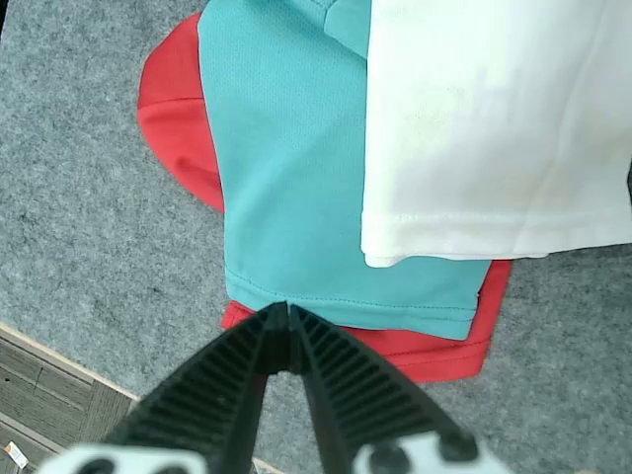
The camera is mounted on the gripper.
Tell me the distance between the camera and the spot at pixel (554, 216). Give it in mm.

202 mm.

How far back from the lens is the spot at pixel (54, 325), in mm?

311 mm.

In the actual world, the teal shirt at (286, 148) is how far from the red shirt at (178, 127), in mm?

88 mm.

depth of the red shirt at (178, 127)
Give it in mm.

249 mm.

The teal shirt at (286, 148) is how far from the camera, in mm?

192 mm.

